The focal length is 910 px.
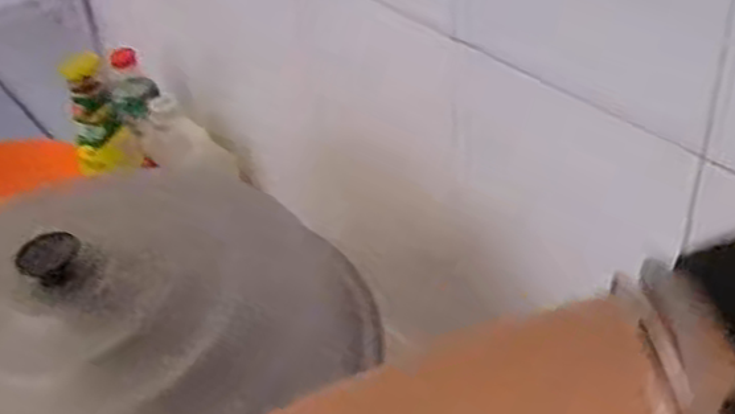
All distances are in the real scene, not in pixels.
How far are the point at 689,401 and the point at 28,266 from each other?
0.436 meters

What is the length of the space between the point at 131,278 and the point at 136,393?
0.245ft

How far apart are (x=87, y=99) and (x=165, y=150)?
96 mm

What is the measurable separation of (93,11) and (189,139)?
45.7cm

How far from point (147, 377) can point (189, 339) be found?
0.034 m

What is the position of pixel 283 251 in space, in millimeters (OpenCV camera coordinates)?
(-60, 32, 643)

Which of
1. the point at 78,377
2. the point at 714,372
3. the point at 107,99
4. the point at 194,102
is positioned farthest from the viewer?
the point at 194,102

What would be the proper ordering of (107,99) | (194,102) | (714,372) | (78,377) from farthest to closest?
(194,102) > (107,99) > (78,377) > (714,372)

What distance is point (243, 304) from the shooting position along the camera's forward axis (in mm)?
554

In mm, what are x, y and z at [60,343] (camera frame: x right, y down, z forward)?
(-181, 80, 532)

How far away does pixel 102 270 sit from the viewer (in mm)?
574

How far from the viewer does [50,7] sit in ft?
3.879

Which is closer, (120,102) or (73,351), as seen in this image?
(73,351)

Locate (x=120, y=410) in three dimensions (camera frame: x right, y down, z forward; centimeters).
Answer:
(-14.8, 12.2, 54.1)

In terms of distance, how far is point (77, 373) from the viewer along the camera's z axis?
0.526m

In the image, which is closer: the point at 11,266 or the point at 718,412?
the point at 718,412

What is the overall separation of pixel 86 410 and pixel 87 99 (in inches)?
16.39

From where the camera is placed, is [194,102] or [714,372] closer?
[714,372]

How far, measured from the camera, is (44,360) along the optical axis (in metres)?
0.523

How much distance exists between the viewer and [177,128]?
0.936 m

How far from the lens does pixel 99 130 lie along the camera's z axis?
894 millimetres

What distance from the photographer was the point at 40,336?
0.542m

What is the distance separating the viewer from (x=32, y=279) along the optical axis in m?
0.554
